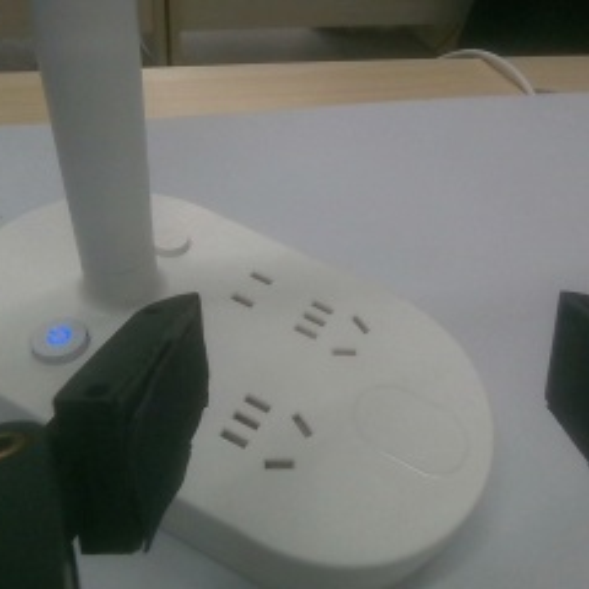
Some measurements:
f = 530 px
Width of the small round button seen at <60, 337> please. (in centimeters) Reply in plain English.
The small round button seen at <60, 337> measures 1.6 cm across.
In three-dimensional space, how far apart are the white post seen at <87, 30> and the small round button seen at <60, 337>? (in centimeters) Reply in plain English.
The distance separating the white post seen at <87, 30> and the small round button seen at <60, 337> is roughly 8.5 cm.
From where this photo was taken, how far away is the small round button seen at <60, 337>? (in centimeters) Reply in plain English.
The small round button seen at <60, 337> sits 15.4 cm from the camera.
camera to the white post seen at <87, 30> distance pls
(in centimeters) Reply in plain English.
Relative to the camera, the white post seen at <87, 30> sits at a depth of 10.9 cm.
